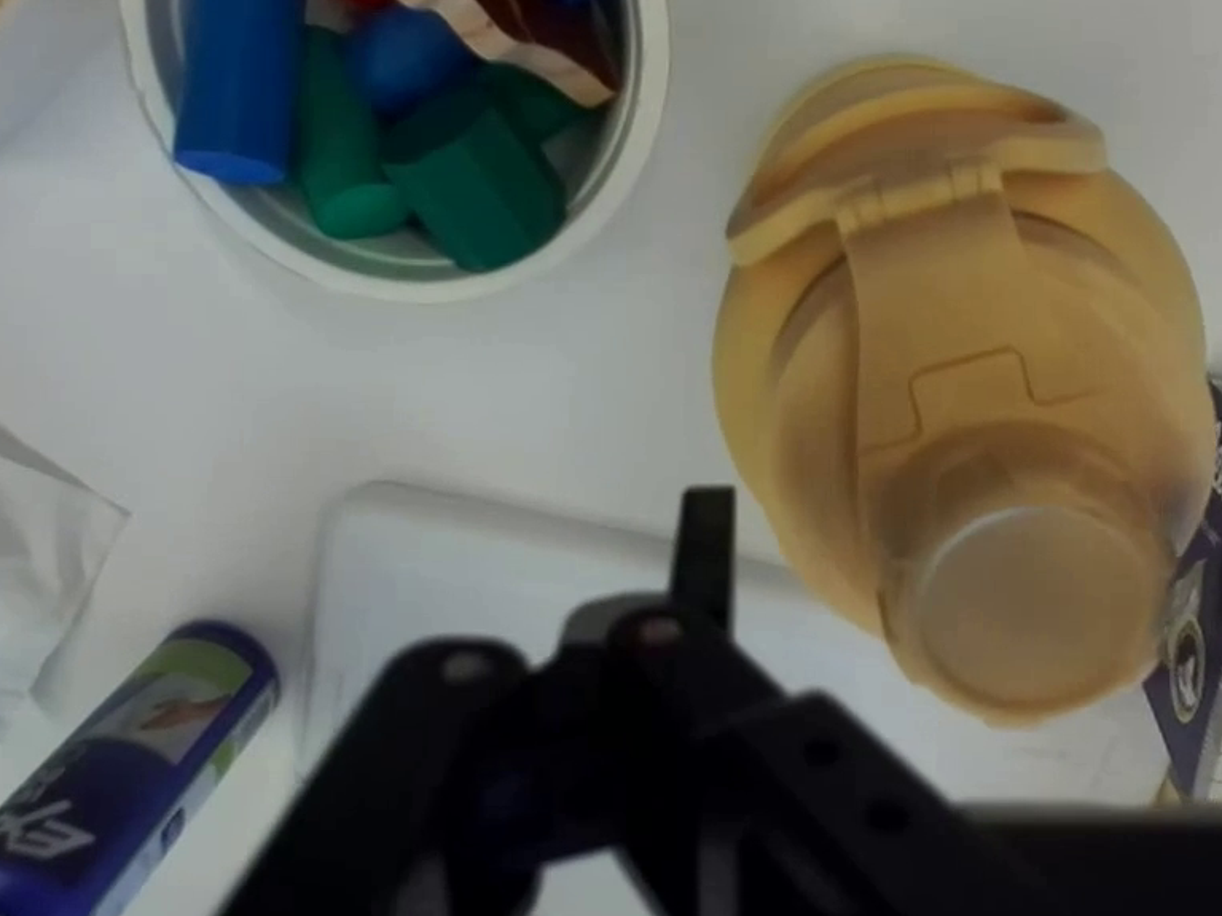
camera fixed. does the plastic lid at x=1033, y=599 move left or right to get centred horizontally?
left
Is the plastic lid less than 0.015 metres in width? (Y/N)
N
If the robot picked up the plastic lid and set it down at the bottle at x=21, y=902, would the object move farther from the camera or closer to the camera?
farther
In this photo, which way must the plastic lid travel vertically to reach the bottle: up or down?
down
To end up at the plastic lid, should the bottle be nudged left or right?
right
